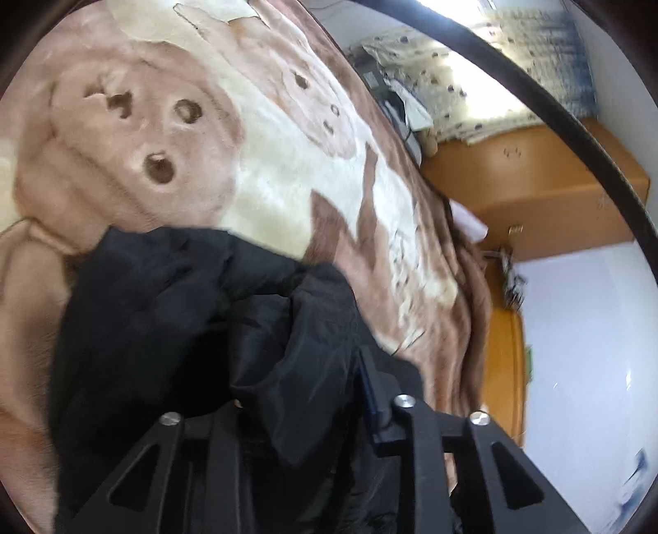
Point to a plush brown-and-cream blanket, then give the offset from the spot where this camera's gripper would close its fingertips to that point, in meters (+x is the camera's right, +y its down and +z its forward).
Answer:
(255, 136), offset (-0.081, -0.209, 0.117)

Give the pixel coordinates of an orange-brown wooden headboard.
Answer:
(535, 185)

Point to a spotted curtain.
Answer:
(465, 82)

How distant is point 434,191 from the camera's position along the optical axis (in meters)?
1.003

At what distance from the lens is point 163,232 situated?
0.135 meters

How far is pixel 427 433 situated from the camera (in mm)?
61

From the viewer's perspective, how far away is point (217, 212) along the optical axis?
0.661ft

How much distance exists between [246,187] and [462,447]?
0.261m

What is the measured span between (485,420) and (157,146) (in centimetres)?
26.0

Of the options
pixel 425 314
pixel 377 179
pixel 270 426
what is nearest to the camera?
pixel 270 426

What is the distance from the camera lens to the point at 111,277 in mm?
92

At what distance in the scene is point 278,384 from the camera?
0.076 metres

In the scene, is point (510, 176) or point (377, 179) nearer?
point (377, 179)

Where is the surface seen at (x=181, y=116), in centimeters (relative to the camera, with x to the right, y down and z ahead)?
(-13.2, -15.6, 16.4)

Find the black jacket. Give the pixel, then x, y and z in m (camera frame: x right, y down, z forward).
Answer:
(198, 312), at (-0.070, 0.014, 0.126)

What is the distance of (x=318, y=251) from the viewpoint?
0.313 meters

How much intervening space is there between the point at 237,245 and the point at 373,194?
40.9 cm

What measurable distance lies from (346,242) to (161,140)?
285 mm

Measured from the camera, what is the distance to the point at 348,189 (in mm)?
416

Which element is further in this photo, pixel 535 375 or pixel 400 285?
pixel 535 375

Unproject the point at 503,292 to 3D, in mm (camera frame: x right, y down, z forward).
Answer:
(944, 31, 1113)
